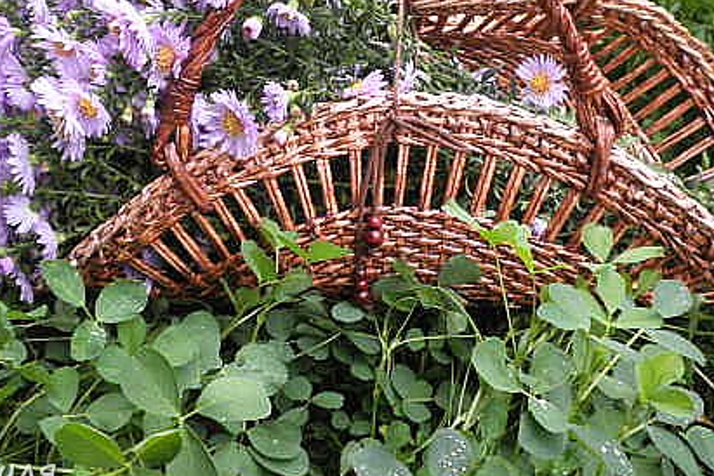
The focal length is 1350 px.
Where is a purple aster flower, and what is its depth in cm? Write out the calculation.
Position in the image: (72, 113)
Edges: (46, 77), (87, 138)
Span in pixels = √((87 - 46)² + (138 - 77)²) = 73 px
Actual span ≈ 3.5 cm
Distance = focal length × actual span / span in pixels = 1350 × 3.5 / 73 = 64.7 cm
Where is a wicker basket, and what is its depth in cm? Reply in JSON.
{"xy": [466, 138], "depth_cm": 67.8}
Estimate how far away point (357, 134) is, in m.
0.675
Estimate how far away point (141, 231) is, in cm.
66.4
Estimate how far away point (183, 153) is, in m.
0.659
